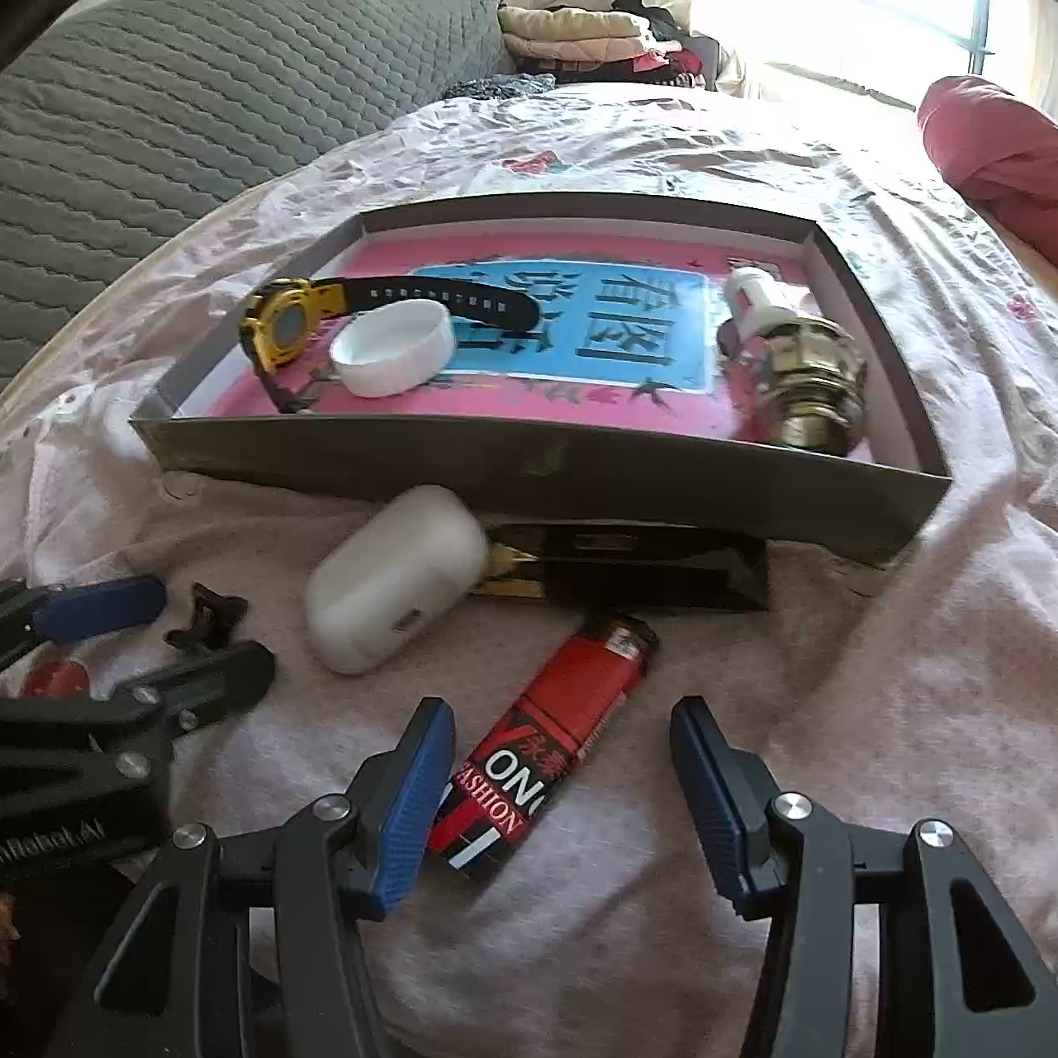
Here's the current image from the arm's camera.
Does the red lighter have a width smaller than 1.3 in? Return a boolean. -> True
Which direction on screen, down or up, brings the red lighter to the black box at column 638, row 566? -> Up
